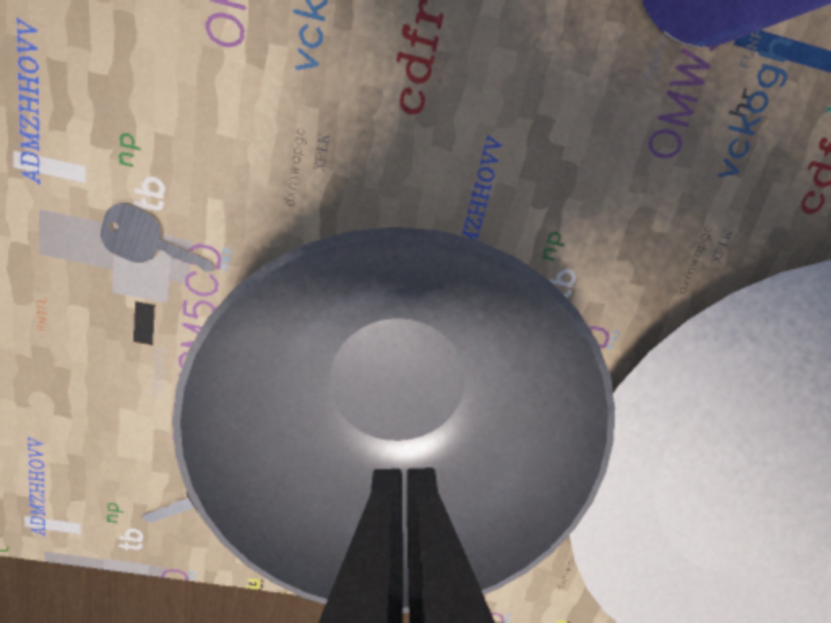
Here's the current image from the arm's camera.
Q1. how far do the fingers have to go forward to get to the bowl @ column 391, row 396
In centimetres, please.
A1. 11.9 cm.

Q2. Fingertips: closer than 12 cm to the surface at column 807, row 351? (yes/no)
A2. No.

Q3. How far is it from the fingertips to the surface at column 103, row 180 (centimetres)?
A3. 19.5 cm.

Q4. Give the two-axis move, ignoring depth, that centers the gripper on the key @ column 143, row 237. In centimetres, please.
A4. Left: 11.9 cm, then up: 5.4 cm.

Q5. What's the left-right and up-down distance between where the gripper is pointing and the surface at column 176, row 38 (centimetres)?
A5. Left: 9.3 cm, then up: 13.6 cm.

